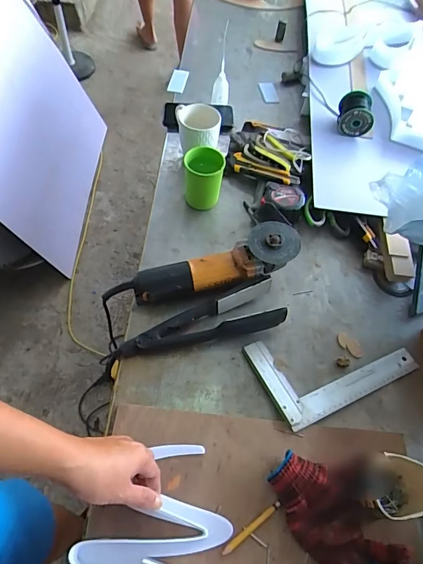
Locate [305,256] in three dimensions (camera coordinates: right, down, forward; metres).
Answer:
(0.180, -0.049, 0.769)

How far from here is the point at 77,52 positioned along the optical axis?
2.246 meters

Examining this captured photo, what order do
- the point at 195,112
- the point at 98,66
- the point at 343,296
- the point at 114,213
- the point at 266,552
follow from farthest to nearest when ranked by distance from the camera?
the point at 98,66, the point at 114,213, the point at 195,112, the point at 343,296, the point at 266,552

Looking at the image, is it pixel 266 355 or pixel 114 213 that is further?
pixel 114 213

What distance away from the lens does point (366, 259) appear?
0.770m

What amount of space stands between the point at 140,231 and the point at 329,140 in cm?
93.5

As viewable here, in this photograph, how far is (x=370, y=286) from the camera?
0.756 metres

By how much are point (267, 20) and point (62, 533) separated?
4.914 ft

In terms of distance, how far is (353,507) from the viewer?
516mm

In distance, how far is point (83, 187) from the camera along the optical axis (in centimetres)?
184.2

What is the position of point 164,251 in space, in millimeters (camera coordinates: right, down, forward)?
(-87, -57, 749)

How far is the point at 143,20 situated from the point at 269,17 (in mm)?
1434

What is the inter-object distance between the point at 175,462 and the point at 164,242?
385 mm

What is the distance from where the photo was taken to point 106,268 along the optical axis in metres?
1.577

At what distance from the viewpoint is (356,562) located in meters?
0.483

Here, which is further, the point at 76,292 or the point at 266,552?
the point at 76,292

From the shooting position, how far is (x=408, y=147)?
89.1cm

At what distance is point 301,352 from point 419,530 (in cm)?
29.0

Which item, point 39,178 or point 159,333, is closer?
point 159,333

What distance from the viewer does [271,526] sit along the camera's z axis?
0.515m

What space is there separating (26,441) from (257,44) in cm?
116.2

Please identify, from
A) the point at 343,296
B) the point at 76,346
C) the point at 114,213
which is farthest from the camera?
the point at 114,213

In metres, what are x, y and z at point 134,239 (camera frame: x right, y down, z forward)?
(-0.310, -0.170, 1.616)
